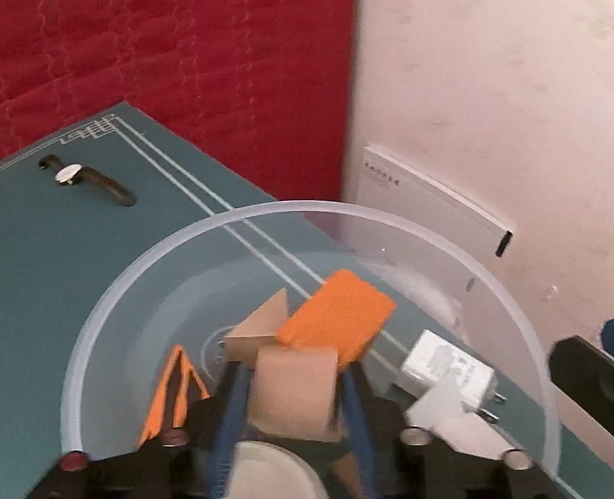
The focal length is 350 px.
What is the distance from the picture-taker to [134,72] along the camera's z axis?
0.426 metres

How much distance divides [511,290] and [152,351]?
726mm

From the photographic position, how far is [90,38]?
35.0 centimetres

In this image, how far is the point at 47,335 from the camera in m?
0.167

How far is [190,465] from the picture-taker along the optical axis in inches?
2.68

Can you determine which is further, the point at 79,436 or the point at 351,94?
the point at 351,94

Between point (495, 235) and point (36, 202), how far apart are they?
74.5cm

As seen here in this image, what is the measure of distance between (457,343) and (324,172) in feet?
2.334

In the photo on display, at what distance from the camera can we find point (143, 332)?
0.161 meters

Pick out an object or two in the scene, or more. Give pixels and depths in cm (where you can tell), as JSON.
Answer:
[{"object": "clear plastic bowl", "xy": [511, 313]}, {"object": "plain wooden wedge", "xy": [259, 330], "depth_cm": 14.5}, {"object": "wooden cube", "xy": [293, 395], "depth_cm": 11.0}, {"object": "white charger", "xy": [452, 369]}, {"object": "orange slotted wedge", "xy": [171, 395], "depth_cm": 12.2}, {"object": "wristwatch", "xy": [86, 177], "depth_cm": 26.7}]

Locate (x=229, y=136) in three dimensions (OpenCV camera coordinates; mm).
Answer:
(-139, -208, 607)

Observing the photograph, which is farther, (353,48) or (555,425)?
(353,48)

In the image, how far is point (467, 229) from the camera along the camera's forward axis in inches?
27.15

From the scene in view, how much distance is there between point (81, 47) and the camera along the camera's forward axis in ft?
1.147

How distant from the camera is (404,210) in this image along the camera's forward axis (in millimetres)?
812

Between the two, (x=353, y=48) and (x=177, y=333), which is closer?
(x=177, y=333)

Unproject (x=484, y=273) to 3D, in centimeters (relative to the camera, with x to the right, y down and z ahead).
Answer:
(10.1, 1.2, 18.2)

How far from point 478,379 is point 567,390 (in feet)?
0.197
